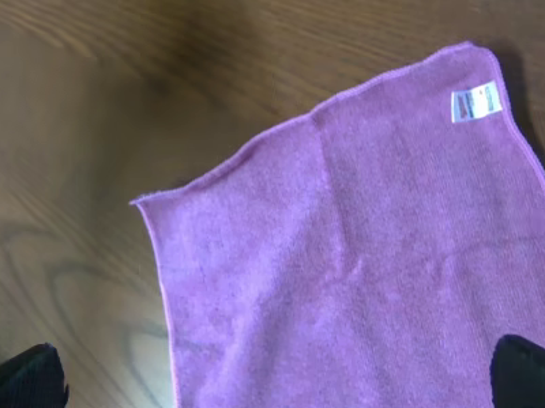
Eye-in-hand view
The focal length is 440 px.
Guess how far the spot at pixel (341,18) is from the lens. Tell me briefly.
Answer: Relative to the camera, the spot at pixel (341,18) sits at a depth of 14.7 inches.
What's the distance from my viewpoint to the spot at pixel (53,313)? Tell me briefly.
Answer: The z-distance from the camera to the spot at pixel (53,313) is 16.8 inches.
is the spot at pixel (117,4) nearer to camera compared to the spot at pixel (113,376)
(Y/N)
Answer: N
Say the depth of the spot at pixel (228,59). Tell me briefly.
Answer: The camera sees the spot at pixel (228,59) at a depth of 16.1 inches.
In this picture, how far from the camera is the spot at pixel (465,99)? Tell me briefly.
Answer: Relative to the camera, the spot at pixel (465,99) sits at a depth of 12.6 inches.
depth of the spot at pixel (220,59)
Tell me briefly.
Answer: Looking through the camera, the spot at pixel (220,59) is about 16.3 inches away.
